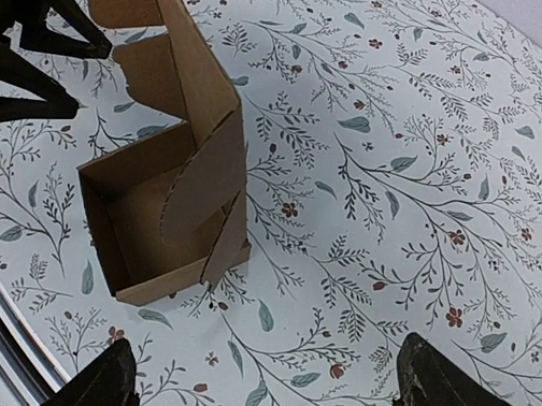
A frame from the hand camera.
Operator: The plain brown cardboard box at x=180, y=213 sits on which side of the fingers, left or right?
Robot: Going by the photo, left.
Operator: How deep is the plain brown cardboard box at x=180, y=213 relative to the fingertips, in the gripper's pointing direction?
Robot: Approximately 1.6 inches.
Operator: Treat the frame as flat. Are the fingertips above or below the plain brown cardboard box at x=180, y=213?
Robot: In the frame, the fingertips are below the plain brown cardboard box at x=180, y=213.
